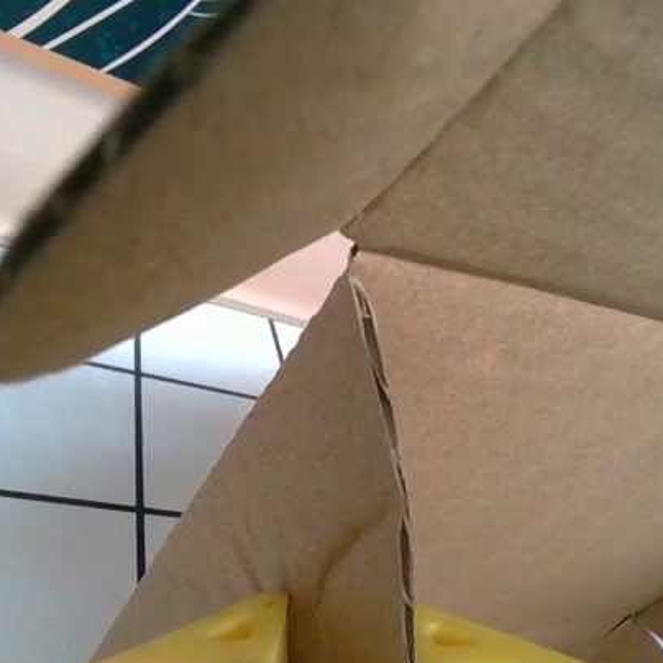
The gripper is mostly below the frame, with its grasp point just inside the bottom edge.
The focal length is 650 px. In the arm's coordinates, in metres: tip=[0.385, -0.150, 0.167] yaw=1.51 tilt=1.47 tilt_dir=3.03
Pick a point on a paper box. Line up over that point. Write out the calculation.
Paper box: at (570, 401)
Going straight down, the gripper lands: below the picture
Gap right in the picture ~ 0.044 m
Gap up in the picture ~ 0.058 m
Picture right, in the arm's axes = (cos(yaw), sin(yaw)) = (cos(1.51), sin(1.51)) = (0.061, 0.998)
Picture up, in the arm's axes = (-sin(yaw), cos(yaw)) = (-0.998, 0.061)
Move = gap right * picture right + gap up * picture up = 0.044 * (0.061, 0.998) + 0.058 * (-0.998, 0.061) = (-0.055, 0.047) m
Target = tip + move = (0.385, -0.150) + (-0.055, 0.047) = (0.330, -0.103) m
Distance to move = sqrt((-0.055)**2 + 0.047**2) = 0.072 m
Lined up before moving (within 0.02 m)? 0.072 >= 0.02, so no
